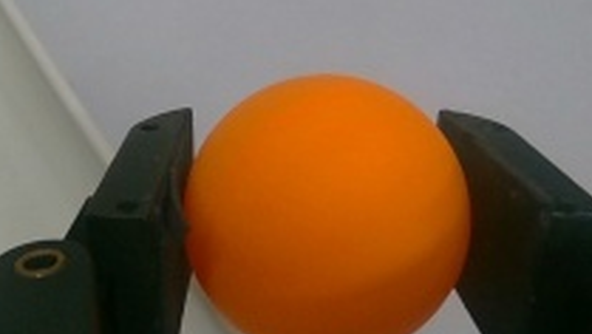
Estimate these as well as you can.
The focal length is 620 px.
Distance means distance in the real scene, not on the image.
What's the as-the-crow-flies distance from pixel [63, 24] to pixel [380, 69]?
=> about 0.137 m
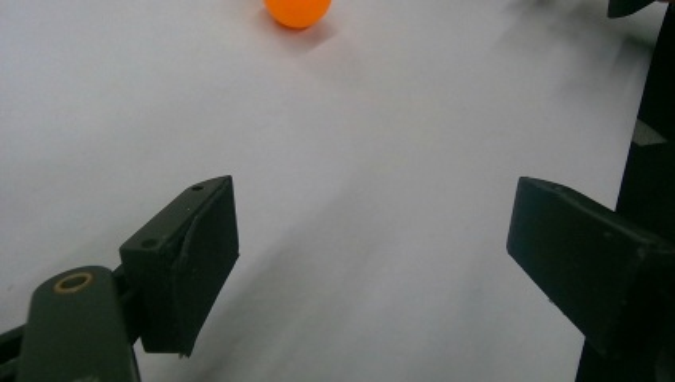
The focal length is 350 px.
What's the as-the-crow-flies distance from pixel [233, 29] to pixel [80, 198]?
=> about 0.119 m
